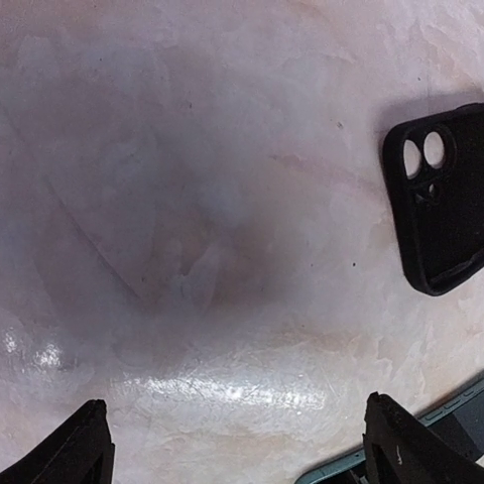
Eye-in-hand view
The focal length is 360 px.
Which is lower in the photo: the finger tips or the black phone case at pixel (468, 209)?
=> The finger tips.
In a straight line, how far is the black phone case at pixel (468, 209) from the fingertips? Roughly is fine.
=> About 5in.
